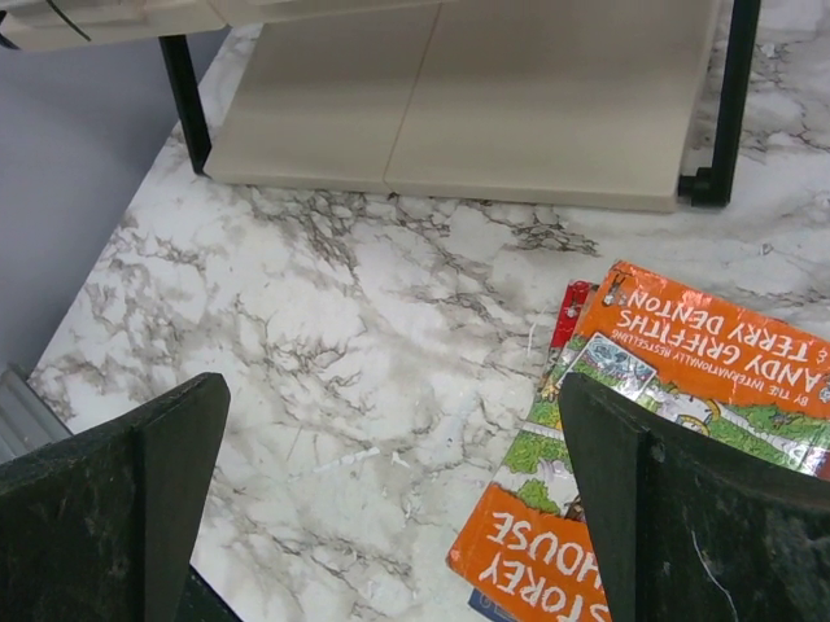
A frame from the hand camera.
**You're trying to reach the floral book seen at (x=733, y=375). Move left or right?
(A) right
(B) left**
(A)

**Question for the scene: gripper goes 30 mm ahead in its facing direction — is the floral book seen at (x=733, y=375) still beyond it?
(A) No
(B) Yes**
(B)

